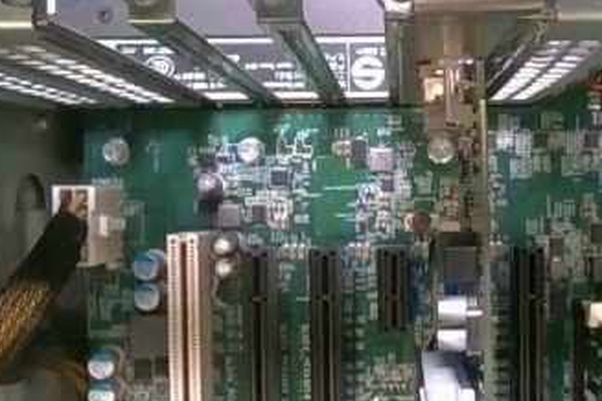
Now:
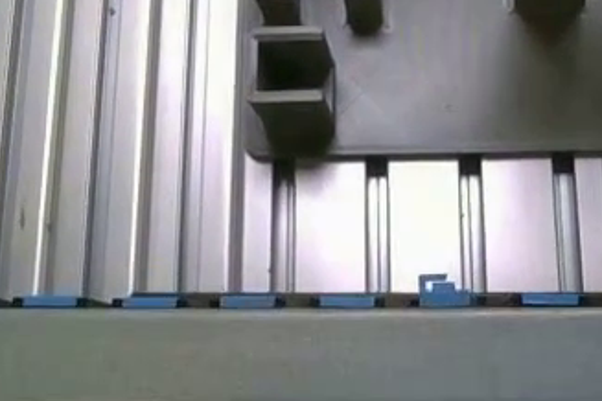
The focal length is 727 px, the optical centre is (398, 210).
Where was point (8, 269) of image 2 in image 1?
out of view
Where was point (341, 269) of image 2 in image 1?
out of view
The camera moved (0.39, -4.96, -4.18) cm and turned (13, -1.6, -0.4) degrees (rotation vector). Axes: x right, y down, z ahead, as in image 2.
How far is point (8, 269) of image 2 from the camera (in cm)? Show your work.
In image 1: out of view, so can't triangulate
Depth by eye ~ 29.9 cm
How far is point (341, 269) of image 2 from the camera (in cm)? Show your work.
In image 1: out of view, so can't triangulate
Depth by eye ~ 29.9 cm
